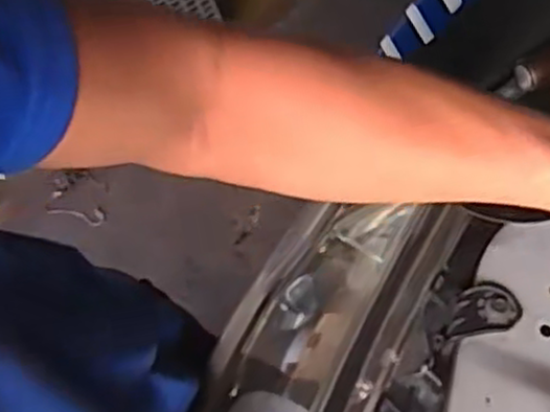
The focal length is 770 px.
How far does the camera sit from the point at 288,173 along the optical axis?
15.80 inches

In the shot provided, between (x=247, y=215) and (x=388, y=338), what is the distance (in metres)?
1.199

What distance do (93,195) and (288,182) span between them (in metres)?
1.403

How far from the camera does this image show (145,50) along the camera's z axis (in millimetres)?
336

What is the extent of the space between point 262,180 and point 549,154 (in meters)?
0.149

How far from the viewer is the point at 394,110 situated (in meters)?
0.378

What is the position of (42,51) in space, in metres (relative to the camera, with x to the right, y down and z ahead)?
(-0.083, -0.055, 0.279)

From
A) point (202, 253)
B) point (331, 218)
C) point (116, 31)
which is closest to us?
point (116, 31)

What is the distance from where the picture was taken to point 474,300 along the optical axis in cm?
52.5

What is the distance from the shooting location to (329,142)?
382mm

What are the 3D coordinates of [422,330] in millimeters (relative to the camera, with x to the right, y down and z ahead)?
(103, 86, 537)

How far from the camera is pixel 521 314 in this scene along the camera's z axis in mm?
521

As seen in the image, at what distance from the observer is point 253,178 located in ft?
1.334

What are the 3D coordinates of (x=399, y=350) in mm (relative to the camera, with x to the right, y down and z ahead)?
(88, 101, 545)

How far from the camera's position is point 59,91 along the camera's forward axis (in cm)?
28.8

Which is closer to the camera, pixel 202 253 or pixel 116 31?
pixel 116 31

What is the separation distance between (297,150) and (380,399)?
214 millimetres

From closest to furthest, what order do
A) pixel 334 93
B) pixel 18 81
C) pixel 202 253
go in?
1. pixel 18 81
2. pixel 334 93
3. pixel 202 253

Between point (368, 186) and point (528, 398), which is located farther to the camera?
point (528, 398)

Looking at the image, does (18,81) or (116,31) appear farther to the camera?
(116,31)

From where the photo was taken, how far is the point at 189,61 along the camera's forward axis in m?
0.346

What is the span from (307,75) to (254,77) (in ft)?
0.083

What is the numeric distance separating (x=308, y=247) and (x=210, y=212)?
1.009 meters
